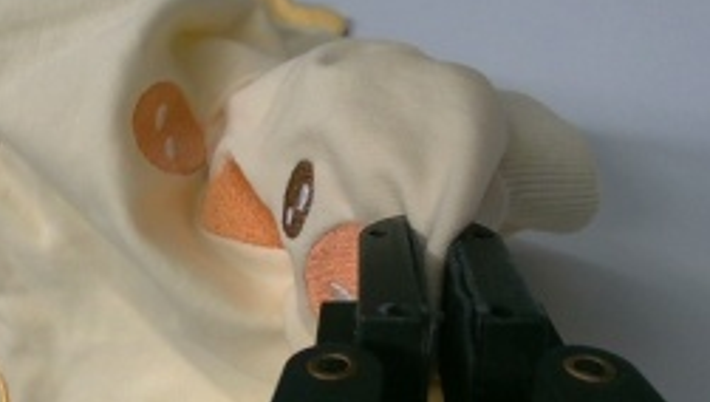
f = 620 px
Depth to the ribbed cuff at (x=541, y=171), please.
Maybe 124 millimeters.

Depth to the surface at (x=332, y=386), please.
Maybe 66 millimeters.

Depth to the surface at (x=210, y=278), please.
Maybe 162 millimeters.

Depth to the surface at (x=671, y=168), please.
Maybe 179 millimeters.

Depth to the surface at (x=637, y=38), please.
Maybe 206 millimeters.

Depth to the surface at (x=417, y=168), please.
Maybe 106 millimeters.

